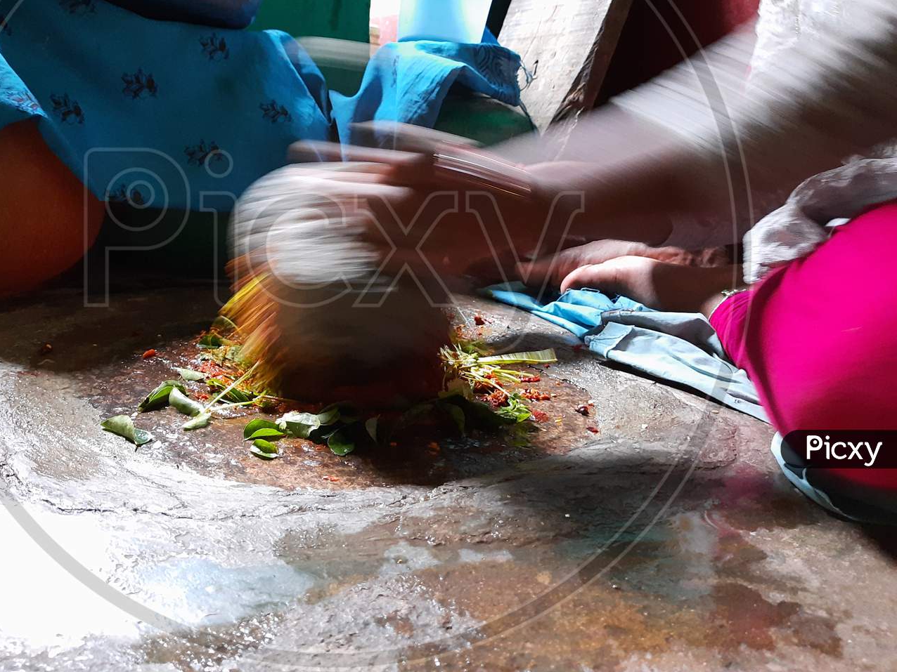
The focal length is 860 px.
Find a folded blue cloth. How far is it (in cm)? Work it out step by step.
Location: (645, 341)
Endpoints: (488, 288), (767, 416)
Apparent span = sqrt((767 - 488)^2 + (416 - 288)^2) = 307 px
Real span: about 24.8 cm
Depth = focal length * real span / apparent span = 860 * 24.8 / 307 = 69.5 cm
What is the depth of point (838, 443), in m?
0.46
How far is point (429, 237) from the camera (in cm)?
45.1
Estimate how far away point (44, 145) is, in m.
0.77
